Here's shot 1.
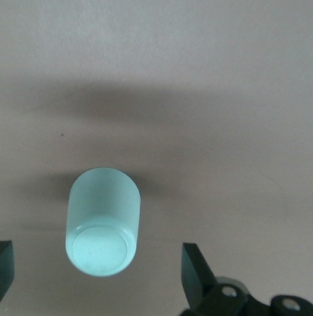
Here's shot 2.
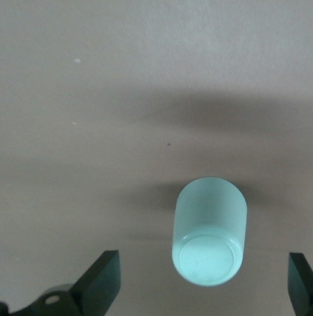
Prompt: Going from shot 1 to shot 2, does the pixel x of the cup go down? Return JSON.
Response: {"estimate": "no"}

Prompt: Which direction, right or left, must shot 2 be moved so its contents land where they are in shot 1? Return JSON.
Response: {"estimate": "left"}

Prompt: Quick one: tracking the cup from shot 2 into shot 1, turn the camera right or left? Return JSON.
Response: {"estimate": "left"}

